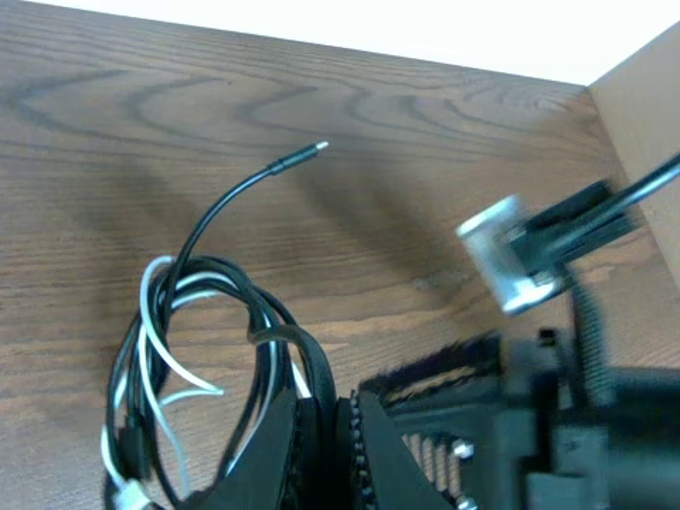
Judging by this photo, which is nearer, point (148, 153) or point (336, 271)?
point (148, 153)

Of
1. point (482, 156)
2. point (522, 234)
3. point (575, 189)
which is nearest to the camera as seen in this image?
point (522, 234)

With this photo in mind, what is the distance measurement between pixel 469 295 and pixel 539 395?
379 mm

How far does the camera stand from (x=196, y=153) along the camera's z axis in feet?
1.376

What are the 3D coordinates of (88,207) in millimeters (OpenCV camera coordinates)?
(-199, -38, 357)

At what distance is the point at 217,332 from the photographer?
0.375m

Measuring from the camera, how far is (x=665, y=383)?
168mm

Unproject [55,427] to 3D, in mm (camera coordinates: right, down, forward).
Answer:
(-190, 115, 301)

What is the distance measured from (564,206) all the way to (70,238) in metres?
0.337

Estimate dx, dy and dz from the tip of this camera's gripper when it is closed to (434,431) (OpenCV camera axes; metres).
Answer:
(0.037, 0.030, 0.073)

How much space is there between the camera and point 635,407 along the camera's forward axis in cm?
16.1

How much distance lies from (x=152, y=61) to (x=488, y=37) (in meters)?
0.449

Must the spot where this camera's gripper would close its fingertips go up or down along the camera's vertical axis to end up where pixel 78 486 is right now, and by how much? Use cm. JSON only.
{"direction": "down", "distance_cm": 11.9}

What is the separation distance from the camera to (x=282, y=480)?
6.3 cm

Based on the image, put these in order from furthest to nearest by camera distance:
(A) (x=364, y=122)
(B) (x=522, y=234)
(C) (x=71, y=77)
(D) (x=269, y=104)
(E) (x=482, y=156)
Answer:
1. (E) (x=482, y=156)
2. (A) (x=364, y=122)
3. (D) (x=269, y=104)
4. (C) (x=71, y=77)
5. (B) (x=522, y=234)

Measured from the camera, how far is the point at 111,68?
406 mm

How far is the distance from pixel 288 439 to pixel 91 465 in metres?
0.303

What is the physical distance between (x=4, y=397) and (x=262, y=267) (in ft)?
0.688

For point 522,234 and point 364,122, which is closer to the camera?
point 522,234

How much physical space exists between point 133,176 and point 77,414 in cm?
19.1

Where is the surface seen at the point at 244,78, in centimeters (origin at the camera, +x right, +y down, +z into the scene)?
(-10.0, -18.3, 47.5)

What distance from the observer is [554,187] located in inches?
27.14

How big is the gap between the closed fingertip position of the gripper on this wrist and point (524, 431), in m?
0.089

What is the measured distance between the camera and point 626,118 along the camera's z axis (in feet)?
2.643

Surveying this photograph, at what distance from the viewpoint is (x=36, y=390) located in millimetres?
302

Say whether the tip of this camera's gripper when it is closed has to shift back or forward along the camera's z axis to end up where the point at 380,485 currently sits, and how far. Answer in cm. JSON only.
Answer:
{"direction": "back", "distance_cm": 3.5}

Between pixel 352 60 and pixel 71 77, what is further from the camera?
pixel 352 60
